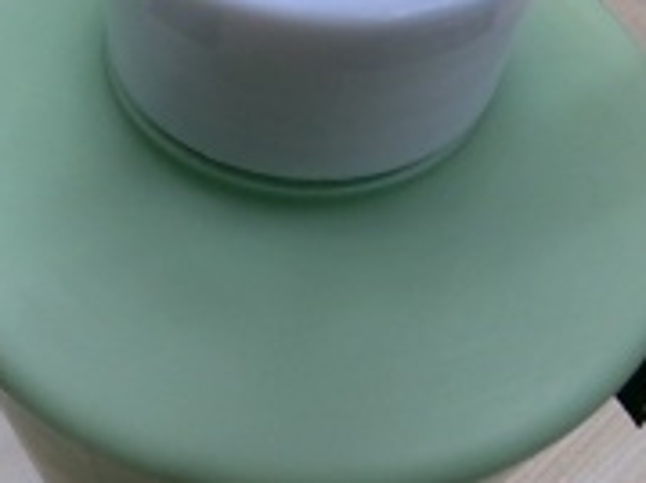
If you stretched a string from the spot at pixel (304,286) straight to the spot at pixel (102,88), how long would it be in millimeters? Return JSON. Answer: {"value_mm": 25}
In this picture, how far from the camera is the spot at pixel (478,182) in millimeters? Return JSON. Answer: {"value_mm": 68}
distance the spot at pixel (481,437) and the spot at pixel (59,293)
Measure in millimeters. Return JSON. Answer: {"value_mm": 33}
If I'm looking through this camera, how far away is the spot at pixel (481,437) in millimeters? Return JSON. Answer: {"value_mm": 60}
